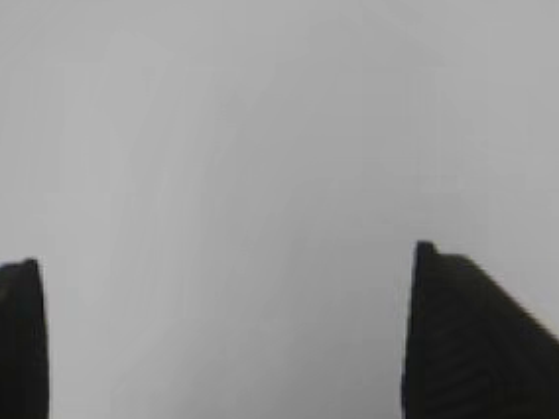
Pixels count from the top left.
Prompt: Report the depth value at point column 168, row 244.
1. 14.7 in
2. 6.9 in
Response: 1.

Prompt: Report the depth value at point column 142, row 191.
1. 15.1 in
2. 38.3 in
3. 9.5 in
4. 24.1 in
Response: 1.

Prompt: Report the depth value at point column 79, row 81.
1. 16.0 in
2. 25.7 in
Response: 1.

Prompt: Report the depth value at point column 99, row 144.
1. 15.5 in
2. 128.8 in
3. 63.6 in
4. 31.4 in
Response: 1.

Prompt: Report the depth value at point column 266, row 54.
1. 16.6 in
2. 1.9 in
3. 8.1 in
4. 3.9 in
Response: 1.

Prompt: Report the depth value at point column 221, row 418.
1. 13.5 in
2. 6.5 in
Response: 1.

